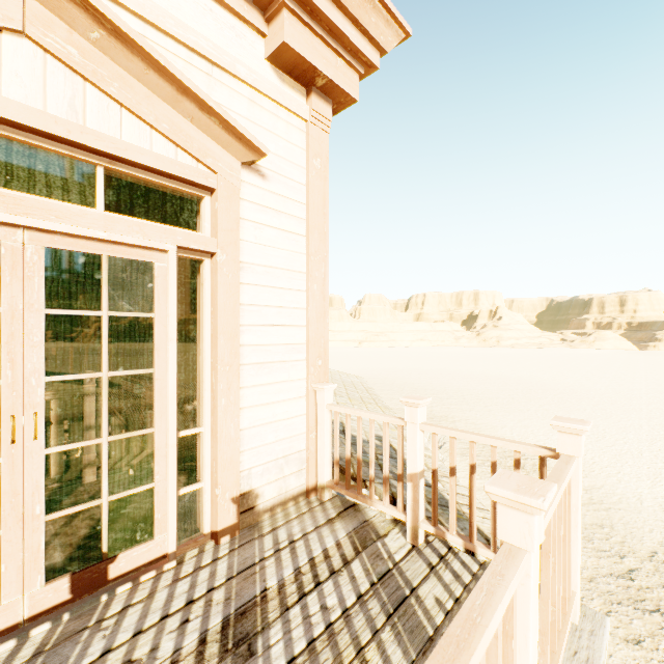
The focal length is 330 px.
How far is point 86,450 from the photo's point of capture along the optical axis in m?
3.37

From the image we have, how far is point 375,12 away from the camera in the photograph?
9.66ft

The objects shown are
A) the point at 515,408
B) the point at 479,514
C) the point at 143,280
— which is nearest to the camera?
the point at 479,514

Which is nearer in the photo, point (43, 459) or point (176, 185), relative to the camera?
point (43, 459)

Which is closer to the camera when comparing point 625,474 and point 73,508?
point 73,508

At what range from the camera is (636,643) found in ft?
17.4

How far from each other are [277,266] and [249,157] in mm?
837

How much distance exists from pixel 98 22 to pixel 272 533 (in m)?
3.37

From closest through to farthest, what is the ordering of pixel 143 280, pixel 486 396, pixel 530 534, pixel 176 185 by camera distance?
pixel 530 534
pixel 176 185
pixel 143 280
pixel 486 396

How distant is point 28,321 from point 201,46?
6.98 ft

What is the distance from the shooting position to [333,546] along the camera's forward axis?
2375mm

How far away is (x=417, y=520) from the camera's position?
2371mm

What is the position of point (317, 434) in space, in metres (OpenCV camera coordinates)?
(-0.13, 0.94, 3.06)

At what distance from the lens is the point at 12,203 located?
161 centimetres

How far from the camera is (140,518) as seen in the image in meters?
2.72

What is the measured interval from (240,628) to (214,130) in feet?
9.87

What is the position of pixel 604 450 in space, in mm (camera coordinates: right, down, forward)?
(11401, 4973, 13898)

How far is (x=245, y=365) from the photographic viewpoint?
260 centimetres

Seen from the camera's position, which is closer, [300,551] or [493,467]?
[493,467]

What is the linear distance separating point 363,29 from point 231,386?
333 centimetres

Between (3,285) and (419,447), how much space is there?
259cm

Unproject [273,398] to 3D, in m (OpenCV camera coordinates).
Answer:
(-0.49, 0.56, 2.79)

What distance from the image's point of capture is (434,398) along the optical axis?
24.7 meters
